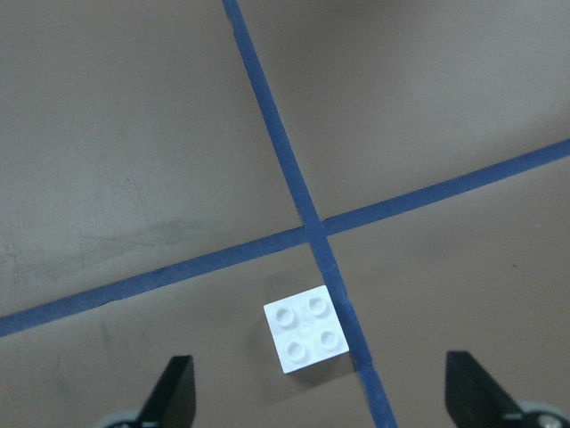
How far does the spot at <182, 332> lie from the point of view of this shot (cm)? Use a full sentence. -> The camera sees the spot at <182, 332> at a depth of 21.1 centimetres.
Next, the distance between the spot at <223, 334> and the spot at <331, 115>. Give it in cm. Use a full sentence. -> The spot at <223, 334> and the spot at <331, 115> are 14.4 centimetres apart.
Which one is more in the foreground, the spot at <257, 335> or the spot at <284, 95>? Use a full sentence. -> Between the spot at <257, 335> and the spot at <284, 95>, the one more in the foreground is the spot at <257, 335>.
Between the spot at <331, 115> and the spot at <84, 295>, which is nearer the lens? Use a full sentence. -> Between the spot at <84, 295> and the spot at <331, 115>, the one that comes first in depth is the spot at <84, 295>.
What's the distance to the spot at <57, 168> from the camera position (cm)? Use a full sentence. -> From the viewpoint of this photo, the spot at <57, 168> is 24.4 centimetres away.
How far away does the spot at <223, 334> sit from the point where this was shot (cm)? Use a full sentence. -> Seen from the camera, the spot at <223, 334> lies at a depth of 21.1 centimetres.
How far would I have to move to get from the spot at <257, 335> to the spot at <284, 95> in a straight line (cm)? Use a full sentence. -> Between the spot at <257, 335> and the spot at <284, 95>, the distance is 14.7 centimetres.
